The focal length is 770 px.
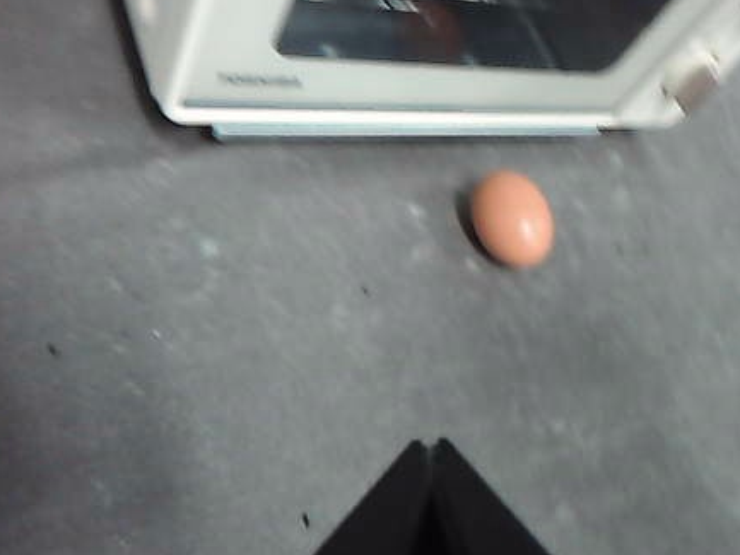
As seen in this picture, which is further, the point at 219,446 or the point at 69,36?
the point at 69,36

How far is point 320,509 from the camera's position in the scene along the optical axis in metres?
0.334

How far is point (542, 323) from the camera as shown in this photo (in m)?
0.440

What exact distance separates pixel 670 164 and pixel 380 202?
0.264m

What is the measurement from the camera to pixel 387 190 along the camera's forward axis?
0.449 m

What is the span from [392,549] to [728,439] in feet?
1.381

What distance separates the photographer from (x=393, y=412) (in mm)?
372

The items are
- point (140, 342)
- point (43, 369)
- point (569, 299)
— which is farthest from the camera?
point (569, 299)

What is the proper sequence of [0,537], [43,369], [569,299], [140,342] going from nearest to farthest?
[0,537] → [43,369] → [140,342] → [569,299]

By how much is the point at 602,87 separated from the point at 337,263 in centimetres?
21.5

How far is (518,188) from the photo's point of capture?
0.451 metres

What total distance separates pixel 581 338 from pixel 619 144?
0.627 ft

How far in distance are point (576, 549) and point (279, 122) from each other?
25.9cm

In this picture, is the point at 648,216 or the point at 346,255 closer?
the point at 346,255

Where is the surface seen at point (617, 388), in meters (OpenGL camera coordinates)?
(0.142, -0.064, -0.435)

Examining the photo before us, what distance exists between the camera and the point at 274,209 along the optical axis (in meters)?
0.409

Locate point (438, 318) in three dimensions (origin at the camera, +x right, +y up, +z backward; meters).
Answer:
(0.037, -0.022, -0.413)

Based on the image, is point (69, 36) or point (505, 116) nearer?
point (69, 36)

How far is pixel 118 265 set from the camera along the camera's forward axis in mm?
358

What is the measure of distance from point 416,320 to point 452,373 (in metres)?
0.034

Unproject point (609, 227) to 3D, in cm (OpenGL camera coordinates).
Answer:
(16.0, 3.3, -50.9)

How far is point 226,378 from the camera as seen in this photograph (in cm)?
34.9

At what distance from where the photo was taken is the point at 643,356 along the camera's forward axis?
0.457m
